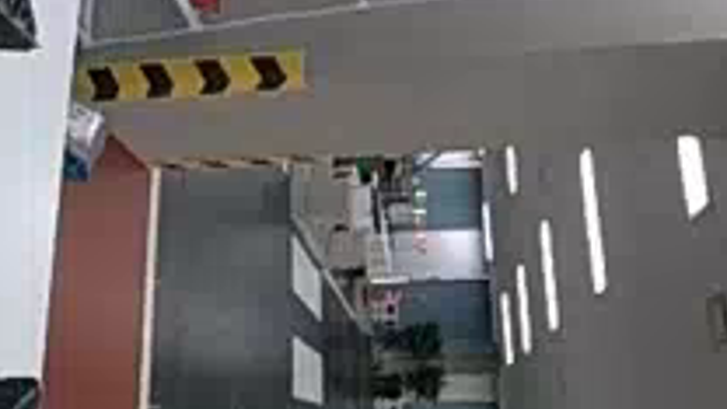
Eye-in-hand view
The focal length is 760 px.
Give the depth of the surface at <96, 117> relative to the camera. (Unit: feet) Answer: 7.7
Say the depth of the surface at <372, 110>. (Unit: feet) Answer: 9.0
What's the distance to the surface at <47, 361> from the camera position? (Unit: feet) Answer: 7.7
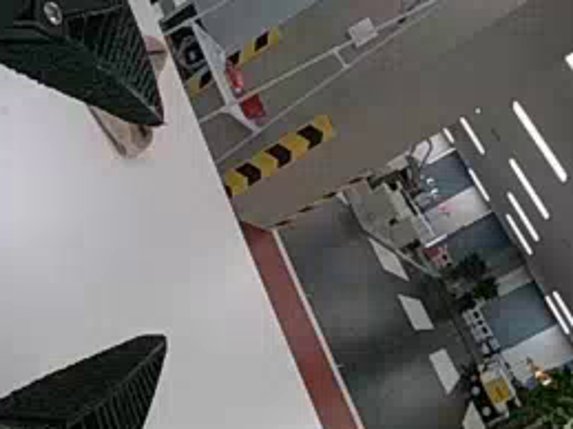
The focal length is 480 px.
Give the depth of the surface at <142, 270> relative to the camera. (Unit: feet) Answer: 1.5
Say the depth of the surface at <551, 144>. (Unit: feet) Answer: 18.7
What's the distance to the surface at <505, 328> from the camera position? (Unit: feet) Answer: 41.1
